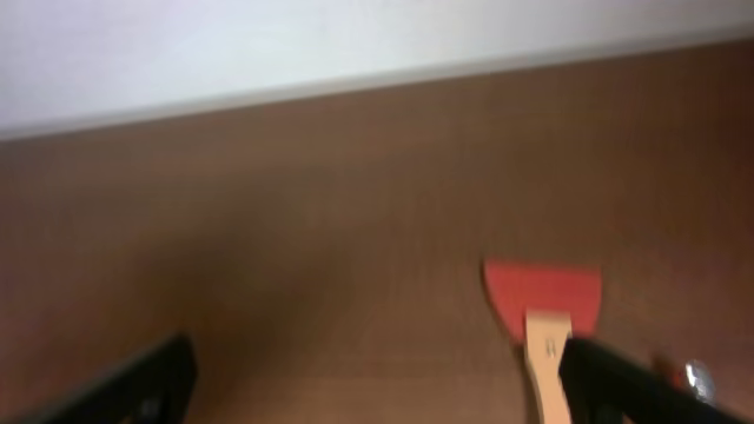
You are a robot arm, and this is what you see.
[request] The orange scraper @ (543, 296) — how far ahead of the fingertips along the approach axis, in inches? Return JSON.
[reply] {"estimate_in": 7.5}
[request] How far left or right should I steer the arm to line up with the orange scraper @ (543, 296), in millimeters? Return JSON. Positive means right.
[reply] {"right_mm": 142}
